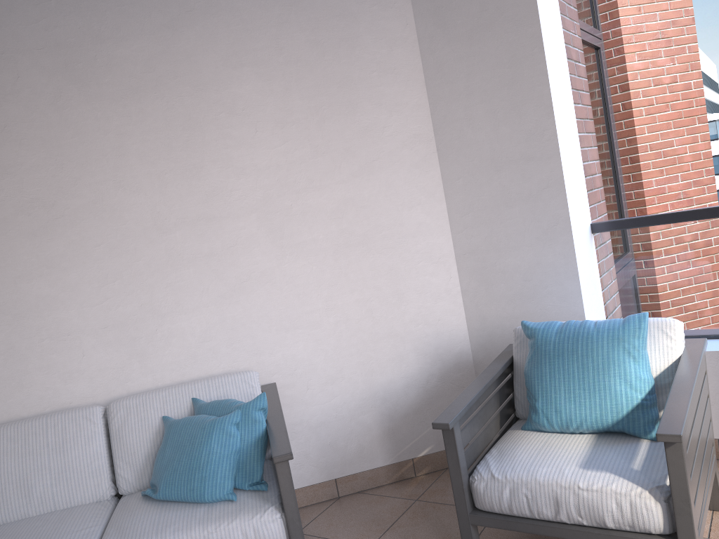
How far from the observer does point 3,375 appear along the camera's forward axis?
9.04 feet

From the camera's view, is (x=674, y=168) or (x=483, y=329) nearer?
(x=483, y=329)

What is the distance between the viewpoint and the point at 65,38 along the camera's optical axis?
2.72 m

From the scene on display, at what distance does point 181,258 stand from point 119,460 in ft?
2.98

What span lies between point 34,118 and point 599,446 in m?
2.65

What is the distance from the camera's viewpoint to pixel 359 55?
297 cm

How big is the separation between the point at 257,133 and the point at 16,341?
1.42m

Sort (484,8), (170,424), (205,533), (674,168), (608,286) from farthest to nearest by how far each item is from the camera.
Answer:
(674,168) → (608,286) → (484,8) → (170,424) → (205,533)

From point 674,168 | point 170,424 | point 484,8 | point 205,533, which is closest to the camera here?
point 205,533

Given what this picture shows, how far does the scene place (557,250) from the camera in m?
2.83

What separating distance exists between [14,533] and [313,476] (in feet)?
4.21

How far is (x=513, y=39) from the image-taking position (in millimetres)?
2766

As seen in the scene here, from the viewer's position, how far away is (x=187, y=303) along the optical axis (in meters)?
2.89

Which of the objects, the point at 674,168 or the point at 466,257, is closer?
the point at 466,257

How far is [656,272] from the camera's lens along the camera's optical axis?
116 inches

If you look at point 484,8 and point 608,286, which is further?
point 608,286

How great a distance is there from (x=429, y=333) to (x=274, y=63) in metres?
1.49

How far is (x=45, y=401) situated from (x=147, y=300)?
63cm

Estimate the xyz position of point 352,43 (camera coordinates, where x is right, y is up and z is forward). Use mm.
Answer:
(-32, 1072, 2957)

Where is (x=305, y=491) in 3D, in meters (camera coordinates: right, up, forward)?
(-0.27, -1.09, 3.04)

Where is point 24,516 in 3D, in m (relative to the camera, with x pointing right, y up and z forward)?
(-1.34, -0.99, 2.50)

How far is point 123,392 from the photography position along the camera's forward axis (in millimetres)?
2855

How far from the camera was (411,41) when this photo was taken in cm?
301
